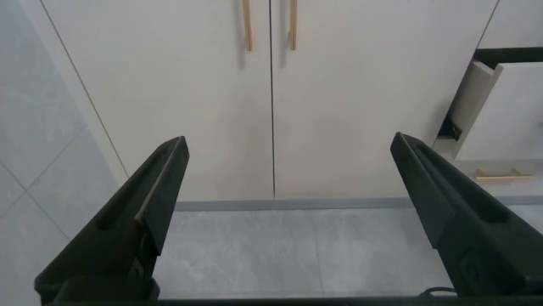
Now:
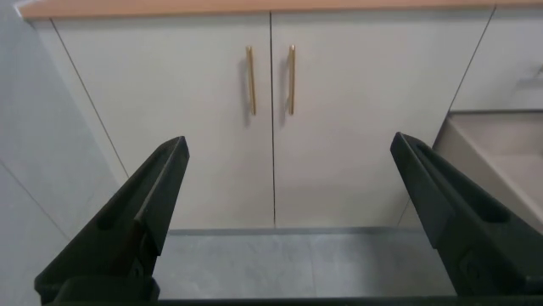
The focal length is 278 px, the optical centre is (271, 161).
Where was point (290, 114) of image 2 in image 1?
[292, 50]
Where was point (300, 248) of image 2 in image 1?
[303, 224]
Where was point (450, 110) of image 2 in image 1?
[476, 52]
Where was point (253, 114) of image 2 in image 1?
[248, 52]
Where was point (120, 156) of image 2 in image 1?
[99, 109]
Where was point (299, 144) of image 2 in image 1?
[302, 93]
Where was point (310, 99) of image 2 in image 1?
[315, 34]
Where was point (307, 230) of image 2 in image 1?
[310, 205]
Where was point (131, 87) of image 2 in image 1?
[107, 18]
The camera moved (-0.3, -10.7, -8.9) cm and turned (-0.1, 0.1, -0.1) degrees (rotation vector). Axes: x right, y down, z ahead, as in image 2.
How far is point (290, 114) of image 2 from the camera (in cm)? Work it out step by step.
In image 1: (292, 50)
Lens distortion: small
Without the rotation = (292, 50) rotated by (0.1, -0.1, 0.1) degrees = (292, 49)
Disparity in y = 49 - 114 = -65 px
Pixels from centre = 49 - 161 = -112 px
Depth = (focal length * move down - pixels from centre * move ahead) / disparity = (278 * (-10.7) - (-112) * (-8.9)) / (-65) = (-2974.6 - 996.8) / (-65) = -3971.4 / (-65) = 61.1 cm
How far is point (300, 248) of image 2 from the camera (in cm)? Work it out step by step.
In image 1: (303, 224)
Lens distortion: small
Without the rotation = (303, 224) rotated by (0.1, -0.1, 0.1) degrees = (302, 224)
Disparity in y = 224 - 248 = -24 px
Pixels from centre = 224 - 161 = 63 px
Depth = (focal length * move down - pixels from centre * move ahead) / disparity = (278 * (-10.7) - 63 * (-8.9)) / (-24) = (-2974.6 - (-560.7)) / (-24) = -2413.9 / (-24) = 100.6 cm
